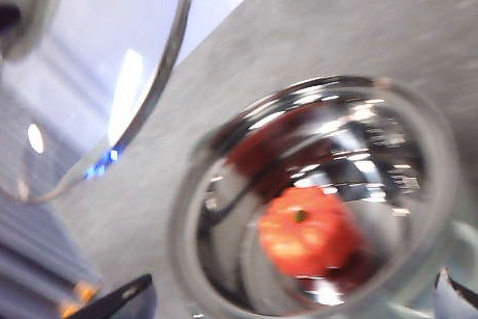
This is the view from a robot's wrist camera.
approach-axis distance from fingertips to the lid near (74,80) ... 17 centimetres.
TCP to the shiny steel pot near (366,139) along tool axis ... 30 centimetres.
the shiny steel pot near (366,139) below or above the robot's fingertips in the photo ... Above.
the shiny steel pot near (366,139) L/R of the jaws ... Right.
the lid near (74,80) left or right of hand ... Left.
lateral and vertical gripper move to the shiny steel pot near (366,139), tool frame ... 7 centimetres right; 3 centimetres down.
